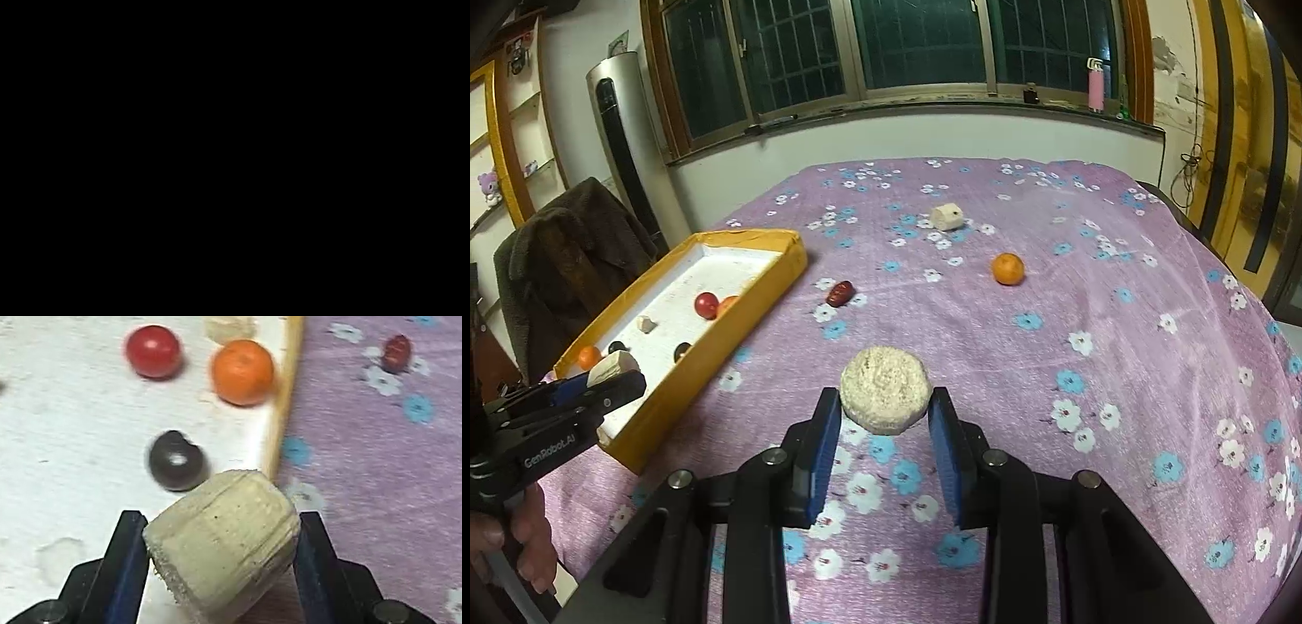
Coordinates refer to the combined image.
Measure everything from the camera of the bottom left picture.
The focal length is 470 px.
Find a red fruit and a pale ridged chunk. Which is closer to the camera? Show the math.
Red fruit: pixel (154, 351), depth ≈ 24.4 cm
Pale ridged chunk: pixel (224, 556), depth ≈ 9.6 cm
Depths: 9.6 < 24.4
Closer: pale ridged chunk
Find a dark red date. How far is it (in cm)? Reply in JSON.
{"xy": [396, 353], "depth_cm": 27.5}
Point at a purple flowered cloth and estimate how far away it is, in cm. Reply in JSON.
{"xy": [454, 436], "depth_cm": 24.4}
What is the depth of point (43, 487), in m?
0.201
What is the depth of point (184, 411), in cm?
24.3
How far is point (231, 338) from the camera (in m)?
0.281
